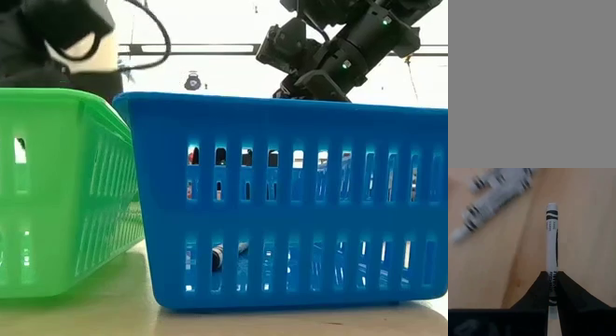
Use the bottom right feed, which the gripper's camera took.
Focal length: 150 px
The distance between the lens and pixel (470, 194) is 139 millimeters.
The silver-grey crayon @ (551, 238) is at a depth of 104 millimeters.
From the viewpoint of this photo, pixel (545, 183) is 145 millimeters away.
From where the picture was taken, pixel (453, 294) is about 127 millimeters away.
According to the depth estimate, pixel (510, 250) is 135 millimeters from the camera.
